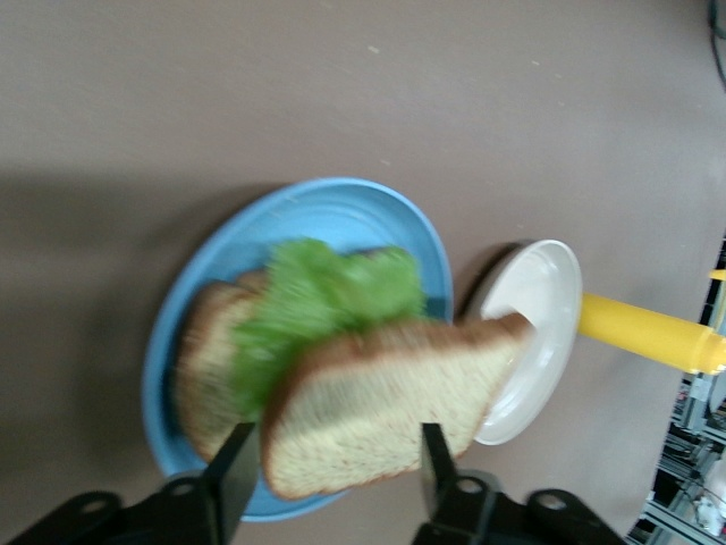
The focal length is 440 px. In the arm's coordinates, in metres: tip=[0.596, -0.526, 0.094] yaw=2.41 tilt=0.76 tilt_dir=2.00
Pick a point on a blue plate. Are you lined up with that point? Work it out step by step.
Blue plate: at (354, 215)
Where the gripper would land, going straight down: (286, 399)
Offset right in the picture ≈ 0.083 m
Offset up in the picture ≈ 0.059 m
Picture right, in the arm's axes = (cos(yaw), sin(yaw)) = (cos(2.41), sin(2.41)) = (-0.744, 0.668)
Picture up, in the arm's axes = (-sin(yaw), cos(yaw)) = (-0.668, -0.744)
Move = offset right × picture right + offset up × picture up = 0.083 × (-0.744, 0.668) + 0.059 × (-0.668, -0.744) = (-0.101, 0.012) m
New position = tip + move = (0.596, -0.526) + (-0.101, 0.012) = (0.495, -0.514) m
Length of the move = √((-0.101)² + 0.012²) = 0.102 m
Lined up (within 0.02 m)? 0.102 ≥ 0.02, so no
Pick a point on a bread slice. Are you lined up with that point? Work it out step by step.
Bread slice: at (344, 417)
Where the gripper would land, going straight down: (286, 399)
Offset right in the picture ≈ 0.023 m
Offset up in the picture ≈ -0.017 m
Picture right, in the arm's axes = (cos(yaw), sin(yaw)) = (cos(2.41), sin(2.41)) = (-0.744, 0.668)
Picture up, in the arm's axes = (-sin(yaw), cos(yaw)) = (-0.668, -0.744)
Move = offset right × picture right + offset up × picture up = 0.023 × (-0.744, 0.668) + (-0.017) × (-0.668, -0.744) = (-0.006, 0.028) m
New position = tip + move = (0.596, -0.526) + (-0.006, 0.028) = (0.590, -0.498) m
Length of the move = √((-0.006)² + 0.028²) = 0.029 m
Lined up (within 0.02 m)? 0.029 ≥ 0.02, so no
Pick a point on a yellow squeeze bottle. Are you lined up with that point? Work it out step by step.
Yellow squeeze bottle: at (678, 343)
Where the gripper would land, going straight down: (286, 399)
Offset right in the picture ≈ 0.400 m
Offset up in the picture ≈ -0.104 m, ignoring height (the point only appears above the landing spot because of the viewpoint)
Picture right, in the arm's axes = (cos(yaw), sin(yaw)) = (cos(2.41), sin(2.41)) = (-0.744, 0.668)
Picture up, in the arm's axes = (-sin(yaw), cos(yaw)) = (-0.668, -0.744)
Move = offset right × picture right + offset up × picture up = 0.400 × (-0.744, 0.668) + (-0.104) × (-0.668, -0.744) = (-0.228, 0.345) m
New position = tip + move = (0.596, -0.526) + (-0.228, 0.345) = (0.368, -0.181) m
Length of the move = √((-0.228)² + 0.345²) = 0.414 m
Lined up (within 0.02 m)? 0.414 ≥ 0.02, so no
